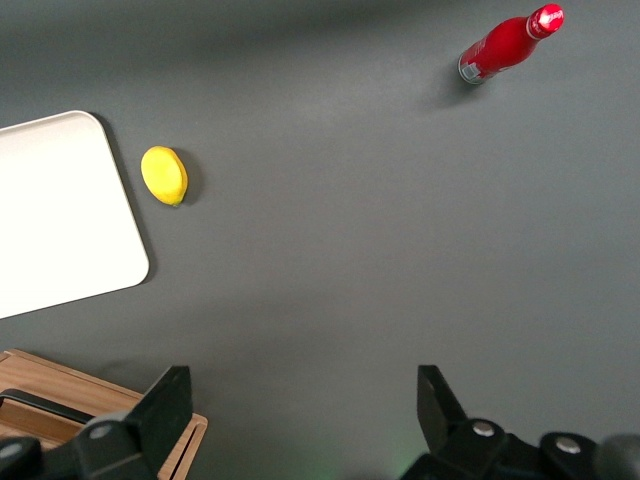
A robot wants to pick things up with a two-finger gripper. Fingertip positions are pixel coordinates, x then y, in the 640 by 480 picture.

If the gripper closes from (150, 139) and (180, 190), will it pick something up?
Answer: No

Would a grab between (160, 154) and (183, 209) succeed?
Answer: No

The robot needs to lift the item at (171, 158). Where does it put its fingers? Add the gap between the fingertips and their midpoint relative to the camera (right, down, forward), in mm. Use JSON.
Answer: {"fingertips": [[140, 181], [200, 173]], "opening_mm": 89, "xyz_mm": [-227, -92, 564]}

